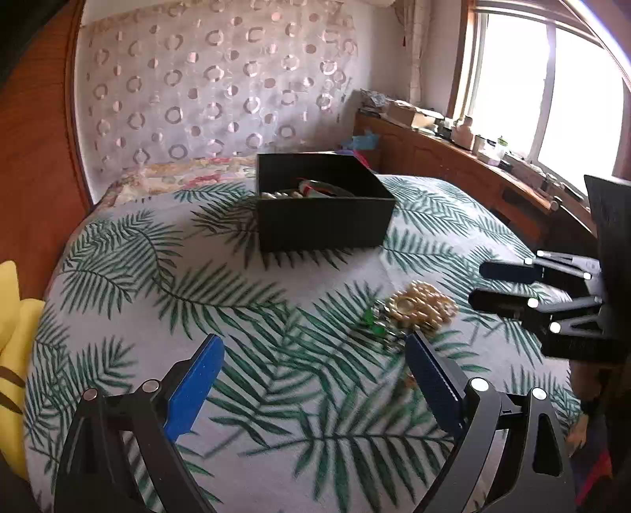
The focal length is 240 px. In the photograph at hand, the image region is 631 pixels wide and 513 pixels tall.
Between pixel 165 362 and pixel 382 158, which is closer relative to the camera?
pixel 165 362

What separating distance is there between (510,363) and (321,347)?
169 mm

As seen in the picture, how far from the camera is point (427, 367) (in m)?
0.083

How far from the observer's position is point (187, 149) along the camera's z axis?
1.593m

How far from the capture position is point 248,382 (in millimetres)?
133

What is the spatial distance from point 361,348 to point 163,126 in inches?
81.75

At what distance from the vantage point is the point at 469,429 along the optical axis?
0.045m

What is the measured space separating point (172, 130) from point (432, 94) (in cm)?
217.3

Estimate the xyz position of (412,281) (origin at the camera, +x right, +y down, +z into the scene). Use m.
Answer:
(0.087, 0.012, 0.205)

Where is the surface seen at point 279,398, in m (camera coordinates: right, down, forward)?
(-0.022, 0.077, 0.129)

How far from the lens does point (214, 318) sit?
16.4cm

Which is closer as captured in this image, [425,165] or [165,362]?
[165,362]

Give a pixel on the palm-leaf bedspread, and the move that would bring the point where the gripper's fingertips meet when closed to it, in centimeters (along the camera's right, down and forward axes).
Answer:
(237, 316), offset (-5.7, 0.0, 3.8)

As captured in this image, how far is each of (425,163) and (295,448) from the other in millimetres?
1705

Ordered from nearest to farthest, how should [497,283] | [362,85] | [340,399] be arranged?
[340,399]
[497,283]
[362,85]

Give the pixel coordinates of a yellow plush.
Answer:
[14,336]

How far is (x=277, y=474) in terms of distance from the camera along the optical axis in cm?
9.4

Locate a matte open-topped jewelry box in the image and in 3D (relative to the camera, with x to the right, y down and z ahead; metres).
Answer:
[322,219], at (0.006, -0.042, 0.207)

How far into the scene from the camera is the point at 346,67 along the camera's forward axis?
1558mm

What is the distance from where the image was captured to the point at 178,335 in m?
0.149
